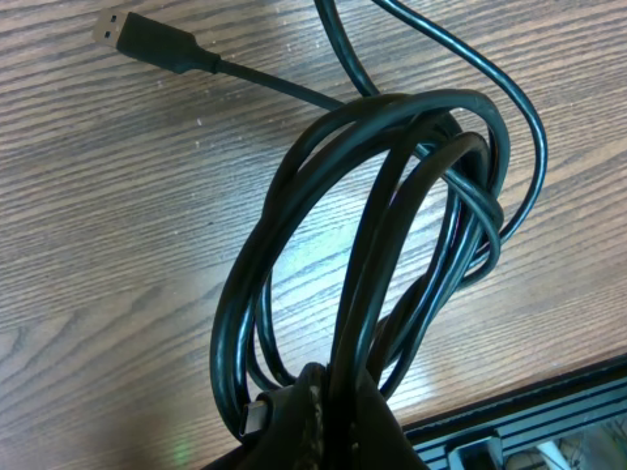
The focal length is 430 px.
The scene depth at pixel (433, 427) is 34.4 cm.
The real-world distance between pixel (350, 50) and the USB plug at (153, 42) is approximately 8.3 cm.
The z-distance from the camera to pixel (290, 69) is 19.4 cm.
Out of pixel (602, 336) and the USB plug at (153, 42), closest to the camera is the USB plug at (153, 42).
